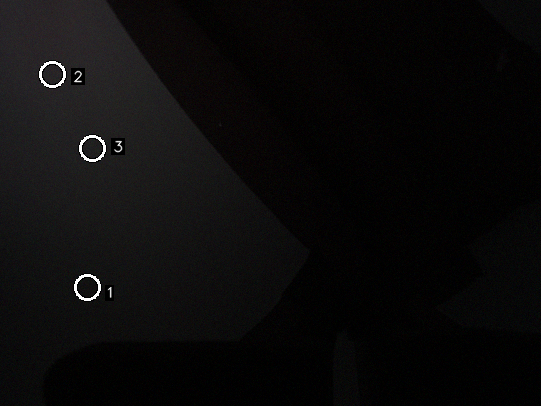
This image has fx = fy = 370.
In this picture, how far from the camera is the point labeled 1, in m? 0.204
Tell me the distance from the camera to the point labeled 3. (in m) 0.202
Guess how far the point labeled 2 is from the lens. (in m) 0.218
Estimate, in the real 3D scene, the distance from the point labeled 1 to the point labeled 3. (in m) 0.075
